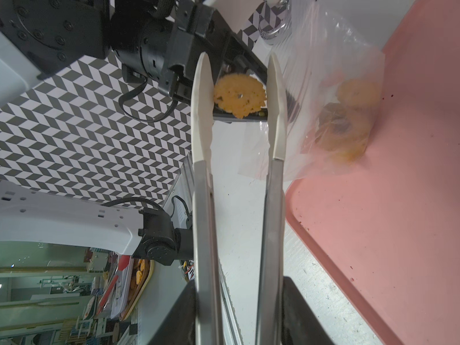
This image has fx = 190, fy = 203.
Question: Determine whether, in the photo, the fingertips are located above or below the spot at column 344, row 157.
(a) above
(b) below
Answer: b

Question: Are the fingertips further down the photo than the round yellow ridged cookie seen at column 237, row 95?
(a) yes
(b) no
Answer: a

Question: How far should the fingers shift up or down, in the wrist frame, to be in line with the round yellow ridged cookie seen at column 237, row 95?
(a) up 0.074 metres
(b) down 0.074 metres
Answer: a

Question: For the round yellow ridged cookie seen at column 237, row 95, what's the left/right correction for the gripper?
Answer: right 0.005 metres

